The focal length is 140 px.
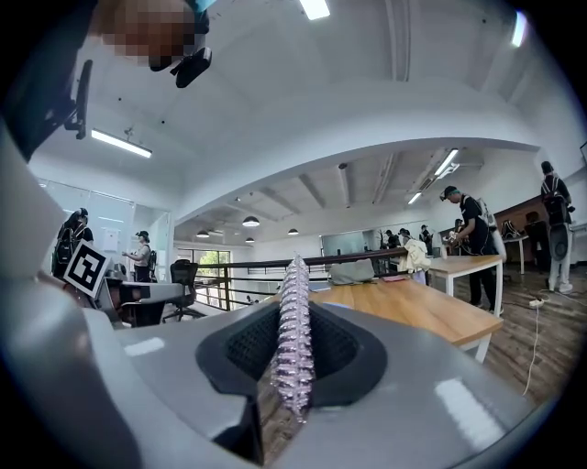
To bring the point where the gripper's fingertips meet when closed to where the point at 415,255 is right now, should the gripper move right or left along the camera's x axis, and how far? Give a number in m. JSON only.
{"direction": "right", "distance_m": 1.054}

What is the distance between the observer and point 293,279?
10.6cm

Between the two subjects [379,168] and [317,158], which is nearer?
[317,158]

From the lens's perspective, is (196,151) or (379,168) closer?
(196,151)

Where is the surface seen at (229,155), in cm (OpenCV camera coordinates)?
(-119.8, -150.6, 227.5)

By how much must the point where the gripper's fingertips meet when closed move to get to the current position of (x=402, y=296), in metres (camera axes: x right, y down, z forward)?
(0.567, 0.264, 0.463)

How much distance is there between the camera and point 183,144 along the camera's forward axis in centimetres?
232.4

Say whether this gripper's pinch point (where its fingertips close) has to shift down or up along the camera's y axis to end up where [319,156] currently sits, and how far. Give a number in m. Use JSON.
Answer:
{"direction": "up", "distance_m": 0.987}

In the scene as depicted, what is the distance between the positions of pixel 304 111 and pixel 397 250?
7.533 feet

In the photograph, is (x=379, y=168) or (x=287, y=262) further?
(x=379, y=168)

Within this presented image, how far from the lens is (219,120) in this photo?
6.787 ft

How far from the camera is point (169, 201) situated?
9.000 ft

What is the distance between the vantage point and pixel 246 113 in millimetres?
2034

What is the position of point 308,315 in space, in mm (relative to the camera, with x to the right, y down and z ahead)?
(10, 52, 81)

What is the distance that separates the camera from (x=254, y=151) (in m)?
1.999

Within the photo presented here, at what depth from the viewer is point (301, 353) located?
2.40 inches

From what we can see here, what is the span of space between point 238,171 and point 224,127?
1295 mm

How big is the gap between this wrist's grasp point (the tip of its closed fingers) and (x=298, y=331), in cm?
3.6

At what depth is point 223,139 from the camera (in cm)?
247.7

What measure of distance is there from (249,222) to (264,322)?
3.956 meters

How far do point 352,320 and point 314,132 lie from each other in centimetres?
210.9

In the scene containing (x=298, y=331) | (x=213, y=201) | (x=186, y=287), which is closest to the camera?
(x=298, y=331)

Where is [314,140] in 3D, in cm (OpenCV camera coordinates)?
(27.0, -121.7, 157.5)

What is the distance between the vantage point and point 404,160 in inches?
119.79

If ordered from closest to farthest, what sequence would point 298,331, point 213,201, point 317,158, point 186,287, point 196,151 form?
point 298,331
point 317,158
point 186,287
point 213,201
point 196,151

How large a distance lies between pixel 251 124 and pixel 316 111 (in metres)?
1.272

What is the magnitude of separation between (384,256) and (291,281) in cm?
134.4
